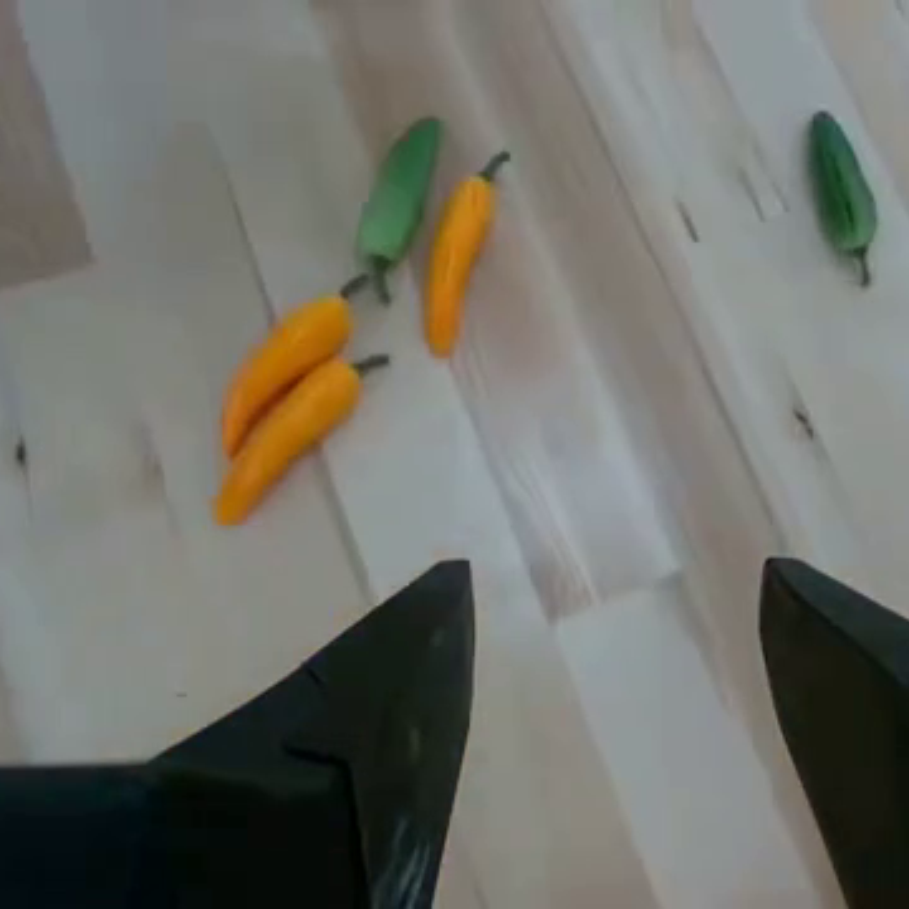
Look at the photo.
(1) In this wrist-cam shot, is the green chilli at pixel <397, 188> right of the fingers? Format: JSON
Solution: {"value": false}
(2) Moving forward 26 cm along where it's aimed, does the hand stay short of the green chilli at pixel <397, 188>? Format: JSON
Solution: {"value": false}
